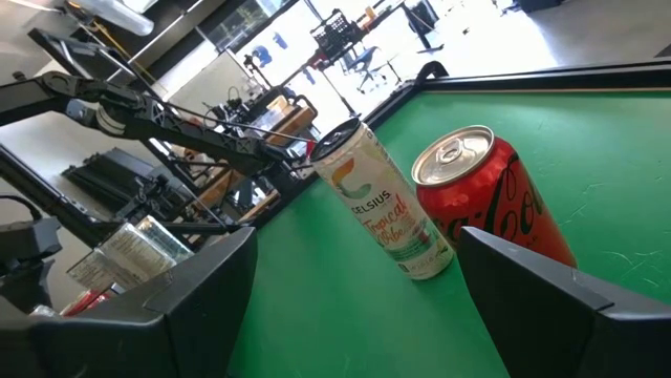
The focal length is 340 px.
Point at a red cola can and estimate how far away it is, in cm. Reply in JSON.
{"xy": [478, 193], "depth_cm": 18.8}
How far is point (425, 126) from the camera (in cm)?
61.1
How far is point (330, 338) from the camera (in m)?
0.354
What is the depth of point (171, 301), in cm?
6.2
